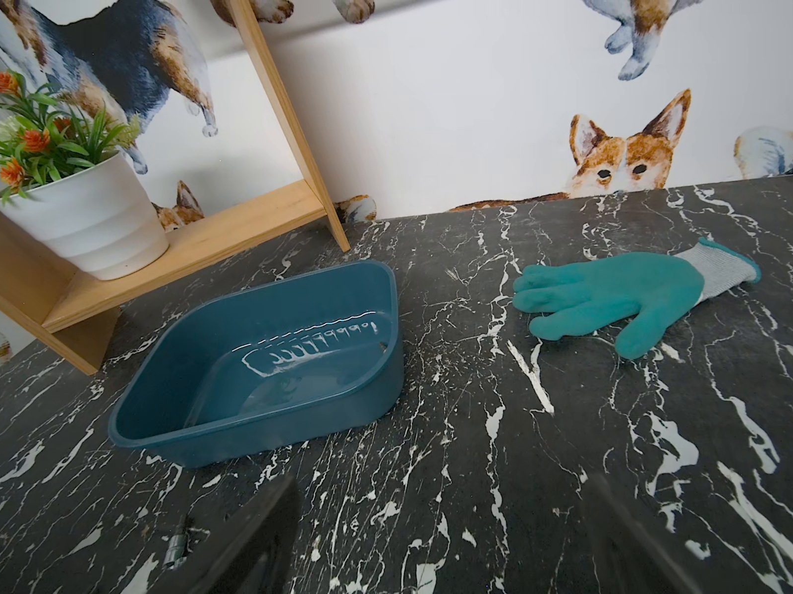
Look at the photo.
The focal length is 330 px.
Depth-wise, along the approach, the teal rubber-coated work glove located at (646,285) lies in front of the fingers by 9 inches.
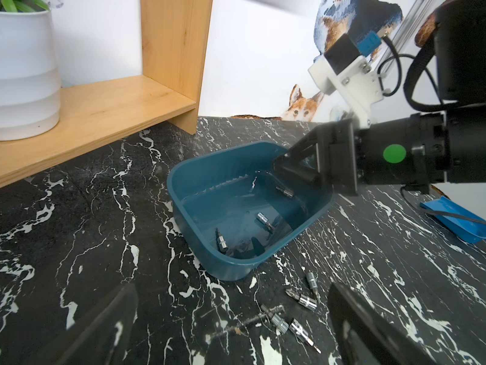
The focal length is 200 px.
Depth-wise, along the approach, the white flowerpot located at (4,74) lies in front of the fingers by 5 inches.
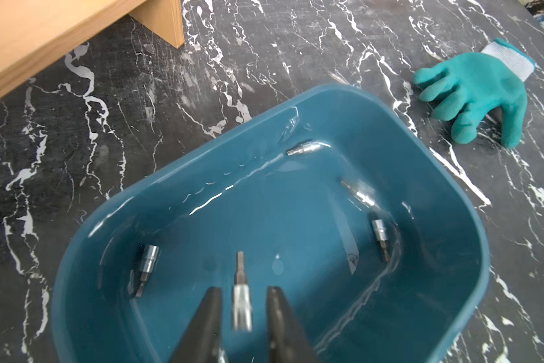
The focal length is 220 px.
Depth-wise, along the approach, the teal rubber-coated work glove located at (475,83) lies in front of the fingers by 9 inches.
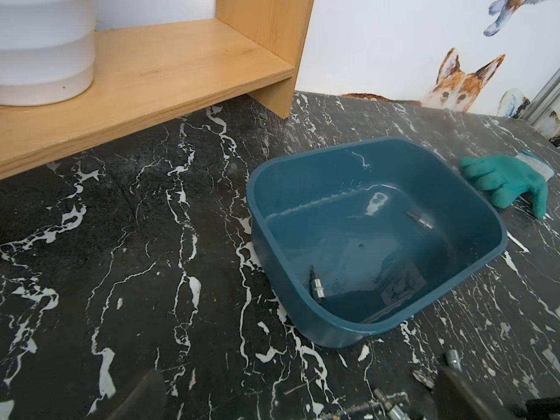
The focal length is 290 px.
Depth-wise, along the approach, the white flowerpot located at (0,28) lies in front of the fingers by 5 inches.
